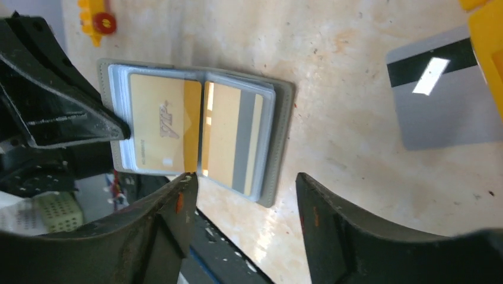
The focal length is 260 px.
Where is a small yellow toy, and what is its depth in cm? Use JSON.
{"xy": [98, 22], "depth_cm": 33.5}
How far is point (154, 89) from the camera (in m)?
0.201
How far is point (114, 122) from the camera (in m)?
0.205
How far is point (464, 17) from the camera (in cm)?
11.2
